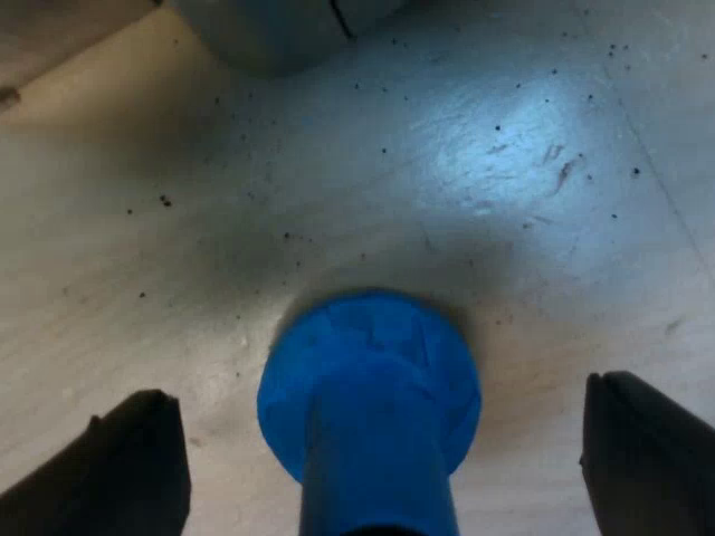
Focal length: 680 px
What distance is there between point (498, 415) and the wooden table located at (503, 168)?
around 2.4 inches
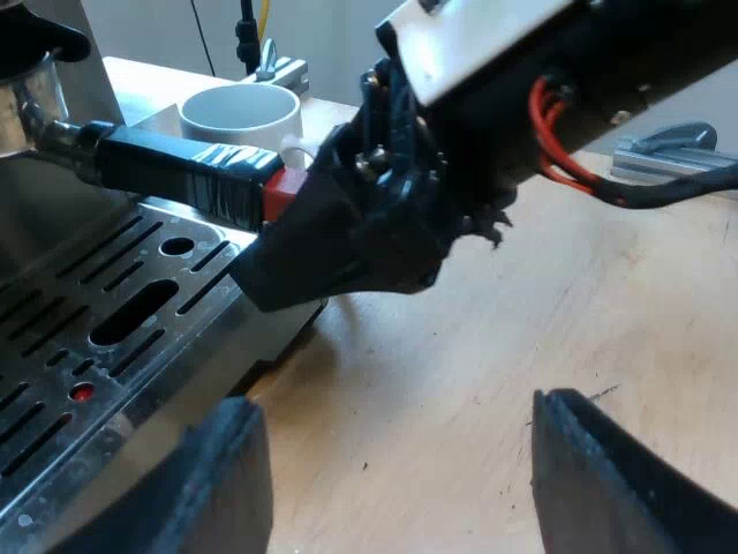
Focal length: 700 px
What distance is there between the wooden tabletop located at (497, 334) and the metal clamp located at (682, 149)?
around 11.0 inches
